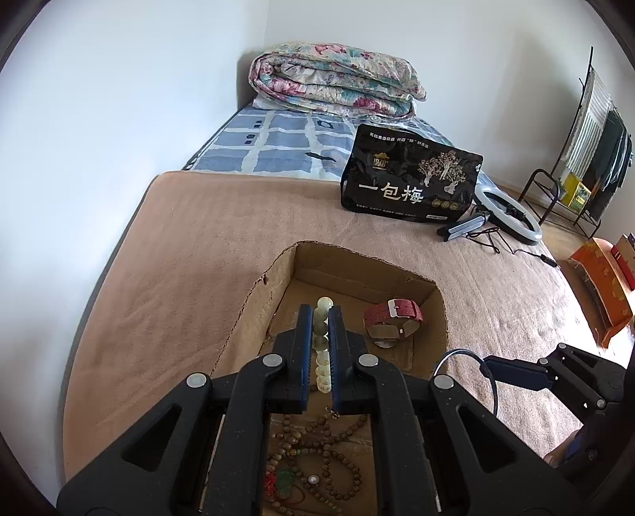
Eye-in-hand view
I want the one farther from the camera, the point at x=139, y=247 or the point at x=436, y=186.
The more distant is the point at x=436, y=186.
Of the point at x=208, y=137 and the point at x=412, y=144, which has the smaller depth?
The point at x=412, y=144 sits closer.
Can you estimate how far the point at x=139, y=247 is from the point at x=386, y=246?
Just about 0.363 metres.
How far is the point at x=329, y=53 from where the picture was taken?
0.706 metres from the camera.
